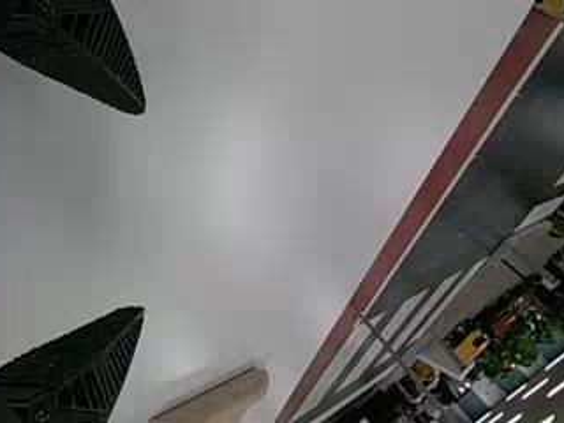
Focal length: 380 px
In this photo, of the surface at <270, 177> and the surface at <235, 150>, the more distant one is the surface at <270, 177>.
In this photo, of the surface at <362, 397> and the surface at <254, 51>, the more distant one is the surface at <362, 397>.
In this photo, of the surface at <333, 118> and the surface at <533, 166>, the more distant one is the surface at <533, 166>.
The distance from the camera to the surface at <307, 201> is 387 millimeters.
The real-world distance between the surface at <307, 201> and the surface at <533, 166> is approximately 4495 millimeters.
The actual distance between the surface at <235, 150> and the surface at <362, 397> is close to 8289 millimeters.
